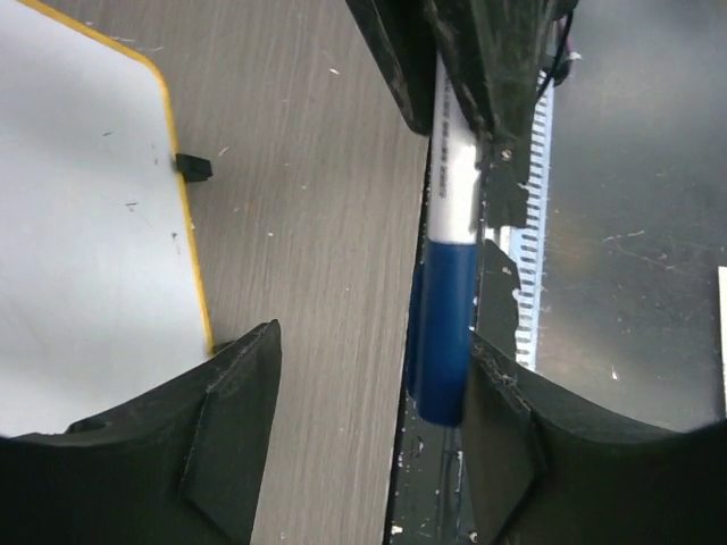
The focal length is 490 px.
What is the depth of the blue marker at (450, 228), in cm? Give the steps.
Physical span ≈ 6.7 cm
Opposite edges: (433, 422), (461, 111)
Apparent span = sqrt((461 - 433)^2 + (422 - 111)^2) = 312 px
Depth = focal length * physical span / apparent span = 490 * 6.7 / 312 = 10.5 cm
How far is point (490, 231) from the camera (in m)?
0.464
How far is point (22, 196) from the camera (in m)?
0.241
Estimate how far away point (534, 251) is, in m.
0.478
